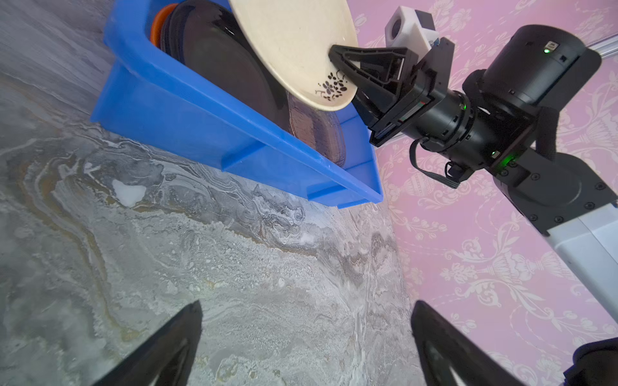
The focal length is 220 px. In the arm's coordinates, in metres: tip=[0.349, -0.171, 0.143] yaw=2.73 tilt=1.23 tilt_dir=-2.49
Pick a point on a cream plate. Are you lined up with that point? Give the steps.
Cream plate: at (293, 30)
Going straight down, the gripper lands at: (167, 314)
Error right in the picture ~ -0.004 m
Error up in the picture ~ 0.220 m
Picture right, in the arm's axes = (cos(yaw), sin(yaw)) = (cos(2.73), sin(2.73)) = (-0.916, 0.400)
Picture up, in the arm's axes = (-sin(yaw), cos(yaw)) = (-0.400, -0.916)
Move = error right * picture right + error up * picture up = -0.004 * (-0.916, 0.400) + 0.220 * (-0.400, -0.916) = (-0.084, -0.203) m
Goal = tip + move = (0.349, -0.171) + (-0.084, -0.203) = (0.265, -0.374) m
Distance to move = sqrt((-0.084)**2 + (-0.203)**2) = 0.220 m
Lined up (within 0.02 m)? 0.220 >= 0.02, so no
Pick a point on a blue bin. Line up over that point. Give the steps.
Blue bin: at (159, 105)
Going straight down, the gripper lands at: (167, 314)
Error right in the picture ~ -0.065 m
Error up in the picture ~ 0.108 m
Picture right, in the arm's axes = (cos(yaw), sin(yaw)) = (cos(2.73), sin(2.73)) = (-0.916, 0.400)
Picture up, in the arm's axes = (-sin(yaw), cos(yaw)) = (-0.400, -0.916)
Move = error right * picture right + error up * picture up = -0.065 * (-0.916, 0.400) + 0.108 * (-0.400, -0.916) = (0.016, -0.125) m
Goal = tip + move = (0.349, -0.171) + (0.016, -0.125) = (0.365, -0.296) m
Distance to move = sqrt(0.016**2 + (-0.125)**2) = 0.126 m
Lined up already (within 0.02 m)? 0.126 >= 0.02, so no
